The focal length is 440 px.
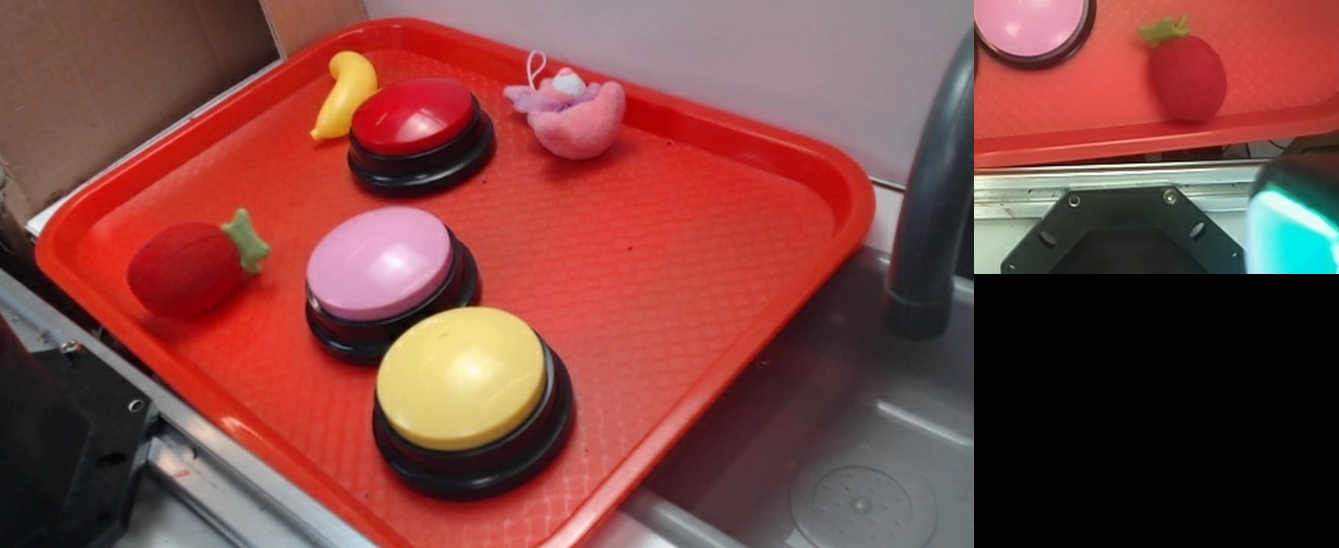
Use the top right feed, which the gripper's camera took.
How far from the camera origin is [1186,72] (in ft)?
0.898

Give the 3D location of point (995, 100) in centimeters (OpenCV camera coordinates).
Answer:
(-10.9, -2.3, 28.6)

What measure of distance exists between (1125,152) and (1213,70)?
0.077 metres

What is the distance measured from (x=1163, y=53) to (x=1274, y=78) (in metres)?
0.091

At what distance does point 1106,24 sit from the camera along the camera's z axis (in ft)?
0.969

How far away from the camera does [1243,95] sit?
12.49 inches

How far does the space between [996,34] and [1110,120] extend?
9.6cm

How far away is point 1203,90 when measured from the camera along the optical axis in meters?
0.277

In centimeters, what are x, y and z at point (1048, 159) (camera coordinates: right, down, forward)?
(-6.9, 1.6, 28.0)

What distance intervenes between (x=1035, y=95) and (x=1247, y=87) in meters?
0.149

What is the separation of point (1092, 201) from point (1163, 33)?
116 millimetres

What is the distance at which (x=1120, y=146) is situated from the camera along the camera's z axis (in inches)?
11.24

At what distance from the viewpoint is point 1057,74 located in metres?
0.292

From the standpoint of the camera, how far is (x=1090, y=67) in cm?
29.6

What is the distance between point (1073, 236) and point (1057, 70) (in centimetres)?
11.1

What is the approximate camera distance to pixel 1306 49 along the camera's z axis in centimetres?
32.4

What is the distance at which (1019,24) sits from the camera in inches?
10.08

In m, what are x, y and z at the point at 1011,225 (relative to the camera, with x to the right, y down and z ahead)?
(-0.094, 0.060, 0.285)
